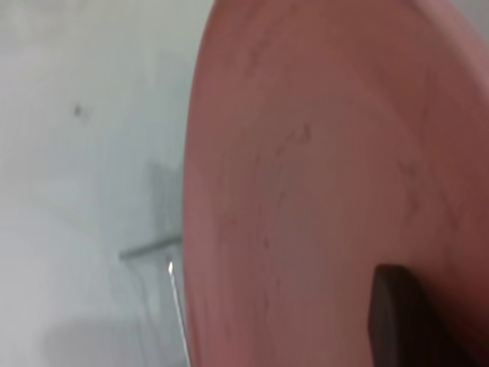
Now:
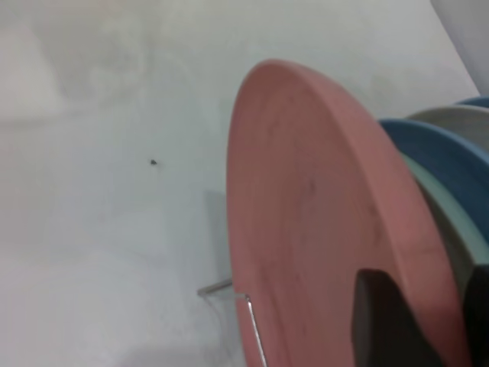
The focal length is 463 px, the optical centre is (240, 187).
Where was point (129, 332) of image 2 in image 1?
[41, 297]
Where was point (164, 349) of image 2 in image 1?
[80, 316]
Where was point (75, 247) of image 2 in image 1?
out of view
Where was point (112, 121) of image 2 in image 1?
[32, 64]
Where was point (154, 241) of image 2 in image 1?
[75, 200]
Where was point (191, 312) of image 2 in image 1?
[112, 277]
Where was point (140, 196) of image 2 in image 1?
[61, 150]
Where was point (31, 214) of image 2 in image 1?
out of view
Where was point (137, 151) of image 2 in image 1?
[60, 99]
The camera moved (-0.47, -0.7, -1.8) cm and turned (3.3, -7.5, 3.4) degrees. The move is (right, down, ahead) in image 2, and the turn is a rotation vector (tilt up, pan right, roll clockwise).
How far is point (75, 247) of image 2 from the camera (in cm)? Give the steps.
Same point in image 1: out of view, so can't triangulate
Estimated depth ≈ 32.5 cm
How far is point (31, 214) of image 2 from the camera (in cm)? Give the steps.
Same point in image 1: out of view, so can't triangulate
Estimated depth ≈ 32.5 cm
